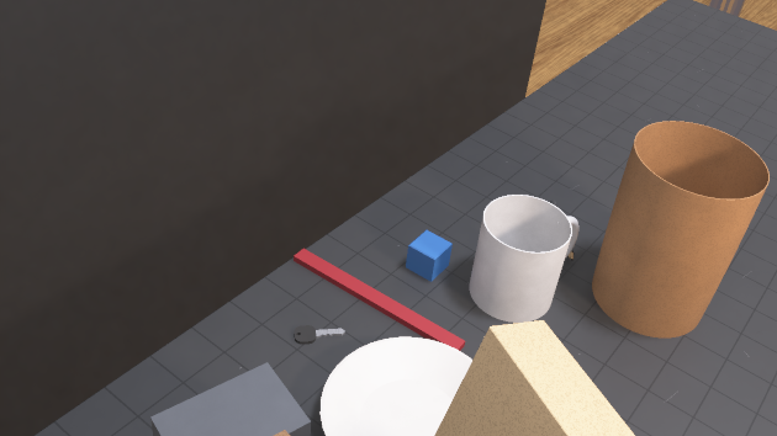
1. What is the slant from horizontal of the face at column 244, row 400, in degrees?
0 deg
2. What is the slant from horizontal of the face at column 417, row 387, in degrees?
1 deg
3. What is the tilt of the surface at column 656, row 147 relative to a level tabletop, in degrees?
90 deg
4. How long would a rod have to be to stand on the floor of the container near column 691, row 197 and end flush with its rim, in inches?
7.1 in
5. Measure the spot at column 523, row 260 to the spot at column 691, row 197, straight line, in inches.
6.5 in
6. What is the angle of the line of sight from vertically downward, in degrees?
50 deg
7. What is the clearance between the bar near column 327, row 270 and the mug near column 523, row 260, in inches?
2.1 in
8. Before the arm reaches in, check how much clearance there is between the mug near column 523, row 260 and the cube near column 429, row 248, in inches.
1.1 in
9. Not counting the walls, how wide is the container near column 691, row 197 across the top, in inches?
5.0 in
